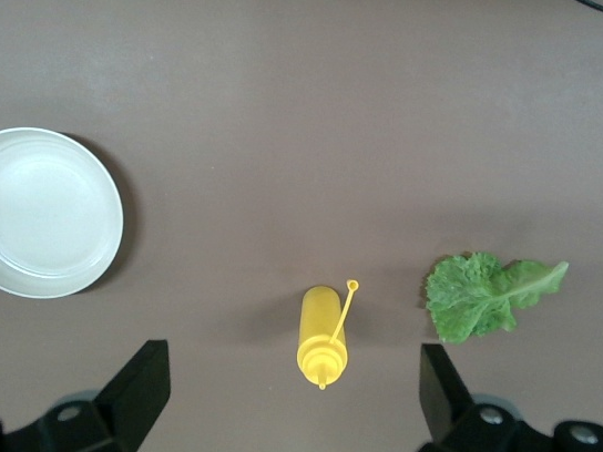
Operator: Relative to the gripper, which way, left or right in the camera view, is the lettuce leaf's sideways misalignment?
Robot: Right
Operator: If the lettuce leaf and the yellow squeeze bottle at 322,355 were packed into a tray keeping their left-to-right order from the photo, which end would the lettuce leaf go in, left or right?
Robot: Right
